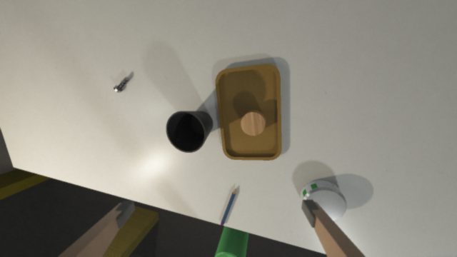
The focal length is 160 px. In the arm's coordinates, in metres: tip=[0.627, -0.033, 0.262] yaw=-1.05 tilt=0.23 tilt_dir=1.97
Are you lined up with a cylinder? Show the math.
Cylinder: pixel (253, 123)
Spot straight below the gripper: (253, 121)
Error right in the picture ≈ -0.001 m
Error up in the picture ≈ -0.003 m
Picture right, in the arm's axes = (cos(yaw), sin(yaw)) = (cos(-1.05), sin(-1.05)) = (0.498, -0.867)
Picture up, in the arm's axes = (-sin(yaw), cos(yaw)) = (0.867, 0.498)
Move = error right * picture right + error up * picture up = -0.001 * (0.498, -0.867) + (-0.003) * (0.867, 0.498) = (-0.003, -0.001) m
New position = tip + move = (0.627, -0.033) + (-0.003, -0.001) = (0.624, -0.034) m
Length of the move = sqrt((-0.003)^2 + (-0.001)^2) = 0.003 m
Lined up (within 0.02 m)? 0.003 < 0.02, so yes
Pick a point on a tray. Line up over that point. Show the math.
Tray: pixel (245, 98)
Spot straight below the gripper: (253, 121)
Error right in the picture ≈ -0.019 m
Error up in the picture ≈ 0.047 m
Picture right, in the arm's axes = (cos(yaw), sin(yaw)) = (cos(-1.05), sin(-1.05)) = (0.498, -0.867)
Picture up, in the arm's axes = (-sin(yaw), cos(yaw)) = (0.867, 0.498)
Move = error right * picture right + error up * picture up = -0.019 * (0.498, -0.867) + 0.047 * (0.867, 0.498) = (0.031, 0.040) m
New position = tip + move = (0.627, -0.033) + (0.031, 0.040) = (0.658, 0.007) m
Length of the move = sqrt(0.031^2 + 0.040^2) = 0.051 m
Lined up before the move (within 0.02 m)? 0.051 >= 0.02, so no
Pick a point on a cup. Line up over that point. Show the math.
Cup: pixel (188, 130)
Spot straight below the gripper: (253, 121)
Error right in the picture ≈ -0.155 m
Error up in the picture ≈ -0.029 m
Picture right, in the arm's axes = (cos(yaw), sin(yaw)) = (cos(-1.05), sin(-1.05)) = (0.498, -0.867)
Picture up, in the arm's axes = (-sin(yaw), cos(yaw)) = (0.867, 0.498)
Move = error right * picture right + error up * picture up = -0.155 * (0.498, -0.867) + (-0.029) * (0.867, 0.498) = (-0.102, 0.120) m
New position = tip + move = (0.627, -0.033) + (-0.102, 0.120) = (0.525, 0.087) m
Length of the move = sqrt((-0.102)^2 + 0.120^2) = 0.157 m
Lined up before the move (within 0.02 m)? 0.157 >= 0.02, so no
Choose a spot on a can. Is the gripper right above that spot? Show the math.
Can: pixel (325, 197)
Spot straight below the gripper: (253, 121)
Error right in the picture ≈ 0.153 m
Error up in the picture ≈ -0.153 m
Picture right, in the arm's axes = (cos(yaw), sin(yaw)) = (cos(-1.05), sin(-1.05)) = (0.498, -0.867)
Picture up, in the arm's axes = (-sin(yaw), cos(yaw)) = (0.867, 0.498)
Move = error right * picture right + error up * picture up = 0.153 * (0.498, -0.867) + (-0.153) * (0.867, 0.498) = (-0.056, -0.209) m
New position = tip + move = (0.627, -0.033) + (-0.056, -0.209) = (0.571, -0.242) m
Length of the move = sqrt((-0.056)^2 + (-0.209)^2) = 0.216 m
Lined up (within 0.02 m)? 0.216 >= 0.02, so no
